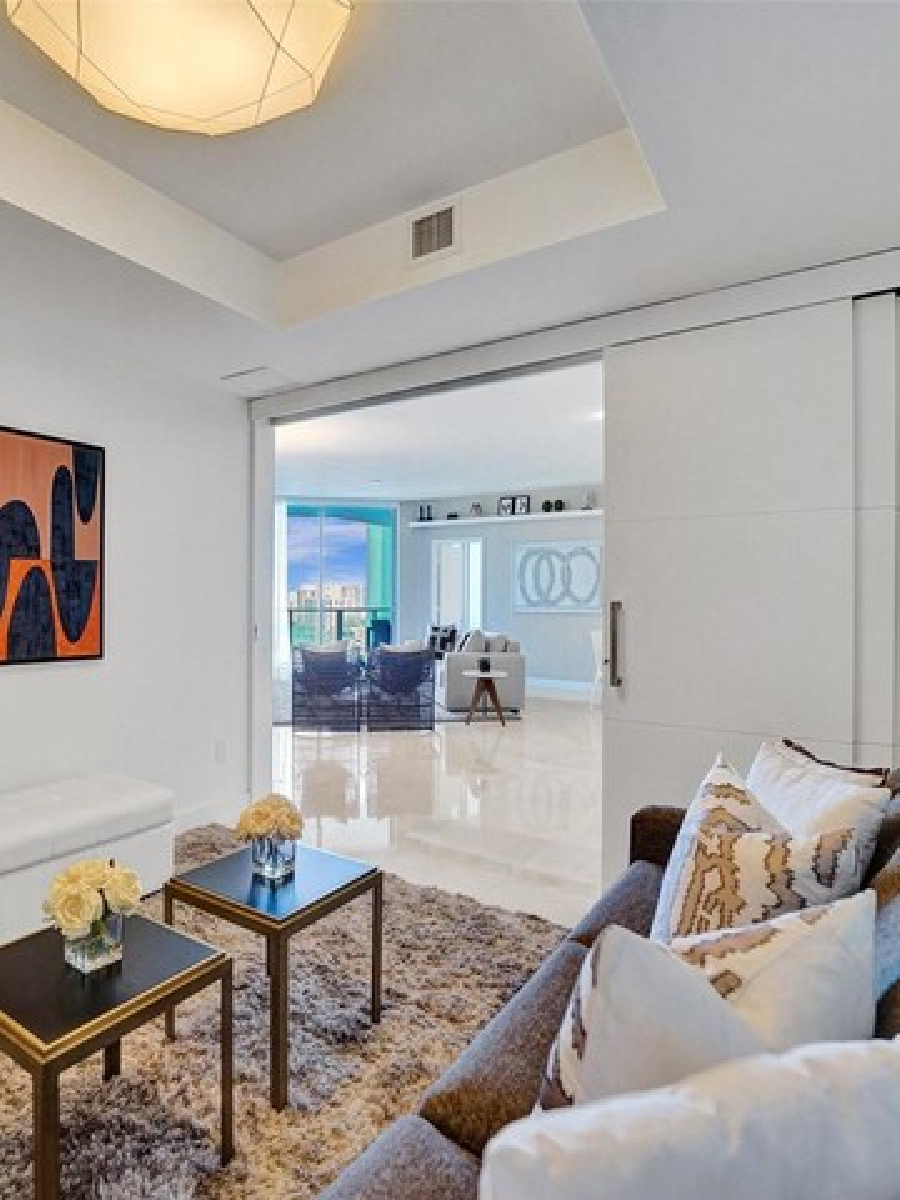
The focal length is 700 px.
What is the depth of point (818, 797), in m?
1.569
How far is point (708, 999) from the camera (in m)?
0.815
